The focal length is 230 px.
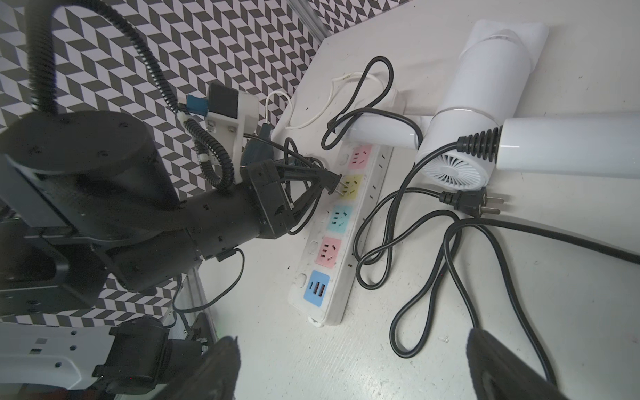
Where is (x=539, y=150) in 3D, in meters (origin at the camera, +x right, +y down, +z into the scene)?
(0.142, -0.030, 0.144)

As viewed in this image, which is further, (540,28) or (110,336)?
(110,336)

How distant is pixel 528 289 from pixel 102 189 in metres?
0.30

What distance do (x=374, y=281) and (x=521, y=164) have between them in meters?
0.16

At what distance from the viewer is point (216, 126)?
23.4cm

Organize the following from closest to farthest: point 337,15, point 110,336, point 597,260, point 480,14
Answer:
1. point 597,260
2. point 480,14
3. point 110,336
4. point 337,15

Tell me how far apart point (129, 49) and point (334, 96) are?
438 mm

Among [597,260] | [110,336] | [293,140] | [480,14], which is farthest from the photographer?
[293,140]

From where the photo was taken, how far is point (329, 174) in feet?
0.93

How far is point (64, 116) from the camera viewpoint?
16.4cm

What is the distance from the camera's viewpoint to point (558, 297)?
0.489 feet

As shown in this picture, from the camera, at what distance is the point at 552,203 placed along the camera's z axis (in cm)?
17.2

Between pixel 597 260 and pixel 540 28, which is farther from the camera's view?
pixel 540 28

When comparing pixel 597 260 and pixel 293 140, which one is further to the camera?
pixel 293 140

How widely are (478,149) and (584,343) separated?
5.22 inches

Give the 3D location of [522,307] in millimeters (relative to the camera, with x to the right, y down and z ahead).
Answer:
(148, 73, 159)

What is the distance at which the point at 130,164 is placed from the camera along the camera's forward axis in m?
0.16

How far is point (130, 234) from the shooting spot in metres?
0.17

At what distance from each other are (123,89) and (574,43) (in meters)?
0.73

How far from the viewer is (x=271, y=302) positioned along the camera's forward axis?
1.138 ft

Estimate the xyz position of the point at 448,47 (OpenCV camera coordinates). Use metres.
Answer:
(0.178, -0.196, 0.320)

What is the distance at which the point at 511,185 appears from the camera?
197mm

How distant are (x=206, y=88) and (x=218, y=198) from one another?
19.79 inches
